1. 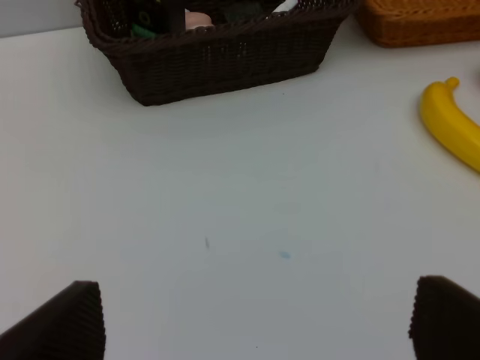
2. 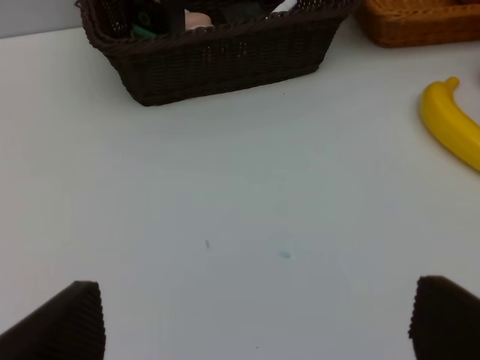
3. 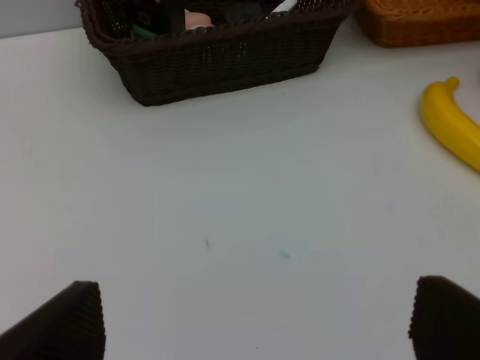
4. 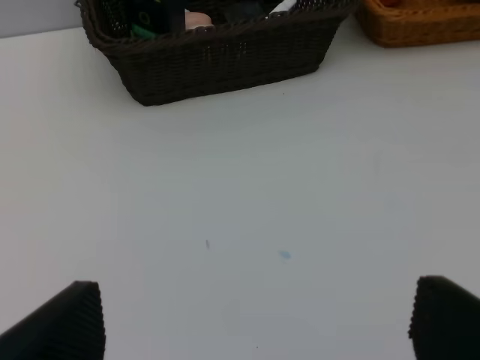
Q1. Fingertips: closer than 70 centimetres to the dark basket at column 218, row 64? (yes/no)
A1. yes

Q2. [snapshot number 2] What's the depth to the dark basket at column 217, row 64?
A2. 46.8 centimetres

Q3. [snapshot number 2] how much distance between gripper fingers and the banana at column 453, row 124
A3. 37.4 centimetres

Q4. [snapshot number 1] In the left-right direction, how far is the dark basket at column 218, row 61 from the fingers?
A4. 2.7 centimetres to the left

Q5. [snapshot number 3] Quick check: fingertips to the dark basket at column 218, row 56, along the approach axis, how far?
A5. 36.9 centimetres

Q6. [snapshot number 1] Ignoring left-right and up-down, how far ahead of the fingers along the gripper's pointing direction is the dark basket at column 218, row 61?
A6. 37.4 centimetres

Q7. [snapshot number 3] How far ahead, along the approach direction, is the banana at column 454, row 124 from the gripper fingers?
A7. 31.6 centimetres

